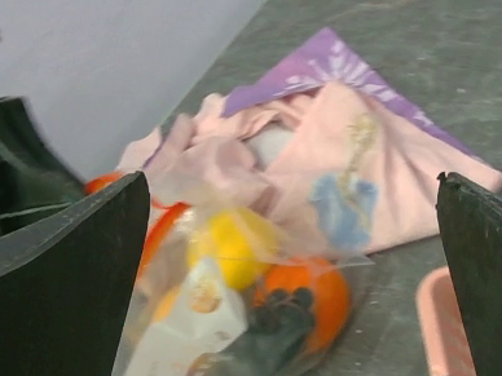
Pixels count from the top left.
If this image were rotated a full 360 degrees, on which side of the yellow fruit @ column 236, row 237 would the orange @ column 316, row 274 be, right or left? right
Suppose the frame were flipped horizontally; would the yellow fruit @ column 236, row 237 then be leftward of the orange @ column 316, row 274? no
